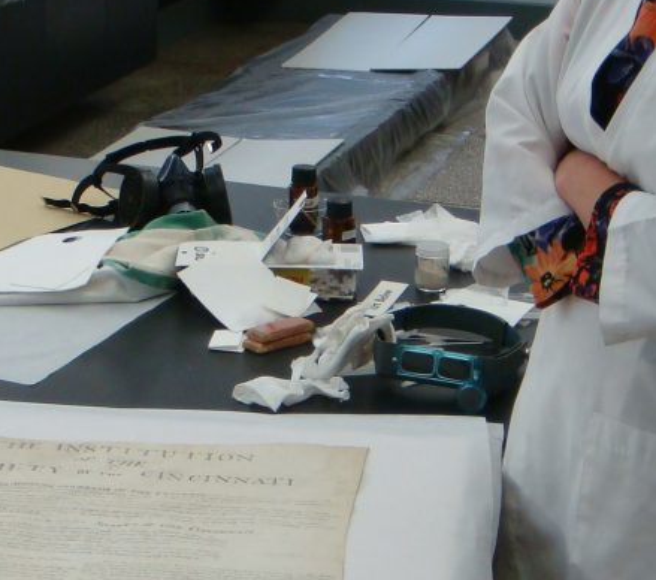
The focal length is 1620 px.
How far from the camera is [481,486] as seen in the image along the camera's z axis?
1.30m

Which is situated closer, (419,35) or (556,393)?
(556,393)

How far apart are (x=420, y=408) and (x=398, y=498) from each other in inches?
9.8

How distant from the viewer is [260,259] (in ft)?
5.93

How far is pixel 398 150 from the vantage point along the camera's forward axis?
463cm

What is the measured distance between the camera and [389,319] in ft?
5.29

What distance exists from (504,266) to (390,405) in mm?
166

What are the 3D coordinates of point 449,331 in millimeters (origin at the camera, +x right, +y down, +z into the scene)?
(121, 42, 1650)

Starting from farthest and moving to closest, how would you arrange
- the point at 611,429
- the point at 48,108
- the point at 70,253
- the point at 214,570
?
the point at 48,108
the point at 70,253
the point at 611,429
the point at 214,570

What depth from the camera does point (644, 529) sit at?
134 cm

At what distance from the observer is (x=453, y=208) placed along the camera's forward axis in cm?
206

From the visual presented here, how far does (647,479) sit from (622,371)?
9 centimetres

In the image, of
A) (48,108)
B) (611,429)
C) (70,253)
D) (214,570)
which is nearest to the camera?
(214,570)

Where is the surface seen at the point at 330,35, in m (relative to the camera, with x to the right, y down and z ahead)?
(0.01, -0.88, 5.59)

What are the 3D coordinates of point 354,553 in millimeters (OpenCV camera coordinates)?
(19, 193, 1189)

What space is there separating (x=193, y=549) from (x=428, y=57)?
4130 mm

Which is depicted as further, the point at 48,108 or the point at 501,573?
the point at 48,108

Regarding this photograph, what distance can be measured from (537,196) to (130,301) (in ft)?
1.67

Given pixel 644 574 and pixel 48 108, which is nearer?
pixel 644 574

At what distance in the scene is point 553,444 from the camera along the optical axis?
1394mm

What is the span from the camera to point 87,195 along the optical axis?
6.78 feet

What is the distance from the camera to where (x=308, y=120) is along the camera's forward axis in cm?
455

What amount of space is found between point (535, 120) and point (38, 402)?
53 cm
